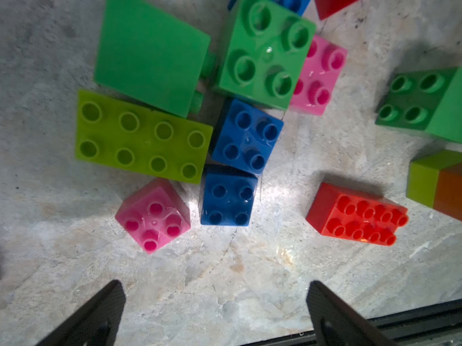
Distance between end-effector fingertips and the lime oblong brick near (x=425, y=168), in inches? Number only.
7.0
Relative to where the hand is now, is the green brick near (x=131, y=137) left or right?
left
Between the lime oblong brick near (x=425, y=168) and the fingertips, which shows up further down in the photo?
the fingertips
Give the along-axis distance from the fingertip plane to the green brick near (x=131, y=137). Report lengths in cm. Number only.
3.0
